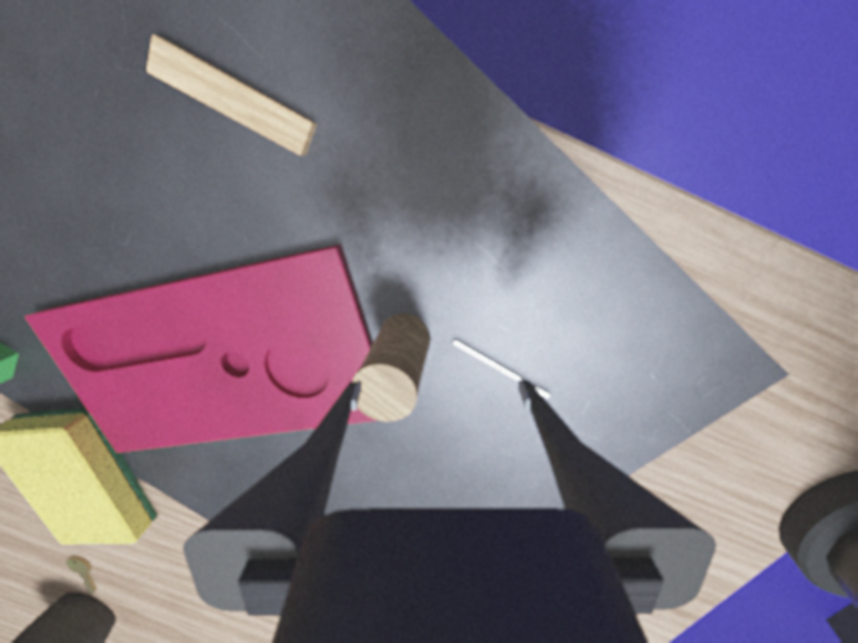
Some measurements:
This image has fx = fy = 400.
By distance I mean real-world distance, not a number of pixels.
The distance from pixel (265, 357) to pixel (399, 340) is 94 millimeters.
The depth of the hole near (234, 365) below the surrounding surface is 8 millimeters.
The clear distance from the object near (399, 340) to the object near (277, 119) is 93 millimeters.
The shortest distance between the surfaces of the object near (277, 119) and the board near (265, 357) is 45 millimeters.
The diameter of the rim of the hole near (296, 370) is 40 millimeters.
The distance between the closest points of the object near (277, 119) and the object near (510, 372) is 122 millimeters.
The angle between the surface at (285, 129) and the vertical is 90°.
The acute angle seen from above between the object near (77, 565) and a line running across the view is 89°.
